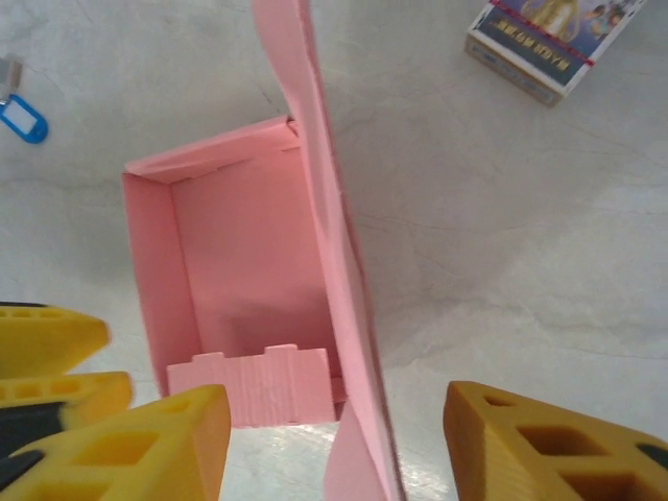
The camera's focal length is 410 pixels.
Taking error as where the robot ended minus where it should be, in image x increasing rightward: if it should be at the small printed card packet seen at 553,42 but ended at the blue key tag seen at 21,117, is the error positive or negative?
Negative.
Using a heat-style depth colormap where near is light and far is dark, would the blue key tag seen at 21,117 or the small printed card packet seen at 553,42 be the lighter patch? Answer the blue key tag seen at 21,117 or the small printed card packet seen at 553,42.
The small printed card packet.
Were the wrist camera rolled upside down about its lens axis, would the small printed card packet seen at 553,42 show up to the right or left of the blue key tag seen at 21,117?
Left.
